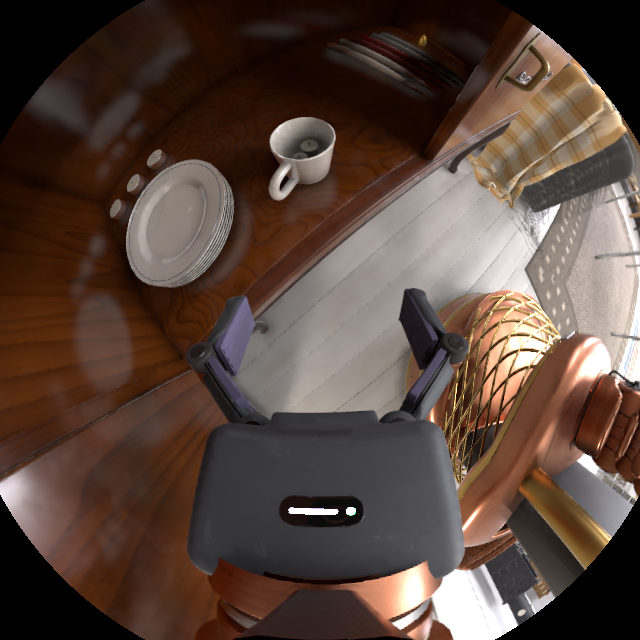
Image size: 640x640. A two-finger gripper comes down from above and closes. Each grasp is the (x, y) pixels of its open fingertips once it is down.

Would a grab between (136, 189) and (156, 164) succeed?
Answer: No

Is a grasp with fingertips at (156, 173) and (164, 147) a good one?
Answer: Yes

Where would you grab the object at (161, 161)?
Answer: [[148, 173], [168, 148]]

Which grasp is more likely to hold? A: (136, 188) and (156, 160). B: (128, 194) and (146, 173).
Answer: B

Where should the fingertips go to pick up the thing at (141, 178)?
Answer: [[129, 199], [145, 172]]

